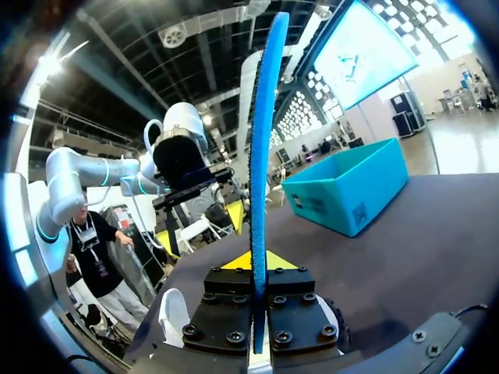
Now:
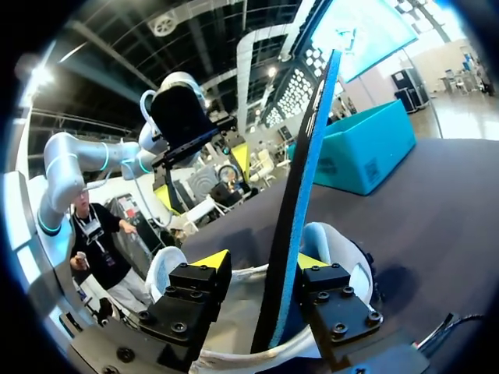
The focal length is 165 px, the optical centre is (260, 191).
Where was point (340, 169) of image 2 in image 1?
[330, 211]
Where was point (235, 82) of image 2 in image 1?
[237, 101]
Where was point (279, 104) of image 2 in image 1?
[279, 125]
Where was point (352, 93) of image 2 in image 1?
[350, 118]
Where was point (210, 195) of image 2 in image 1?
[205, 215]
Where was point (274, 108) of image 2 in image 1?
[274, 130]
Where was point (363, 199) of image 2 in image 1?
[350, 242]
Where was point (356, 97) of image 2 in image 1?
[354, 122]
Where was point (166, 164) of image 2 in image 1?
[167, 207]
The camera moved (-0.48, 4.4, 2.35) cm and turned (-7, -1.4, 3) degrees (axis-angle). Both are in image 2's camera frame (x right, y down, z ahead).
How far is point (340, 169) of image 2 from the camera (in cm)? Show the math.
Same point in image 1: (330, 211)
Lens distortion: too large to triangulate
Depth ≈ 34.2 cm
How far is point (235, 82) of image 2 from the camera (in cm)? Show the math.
Same point in image 1: (237, 101)
Lens distortion: too large to triangulate
Depth ≈ 586.7 cm
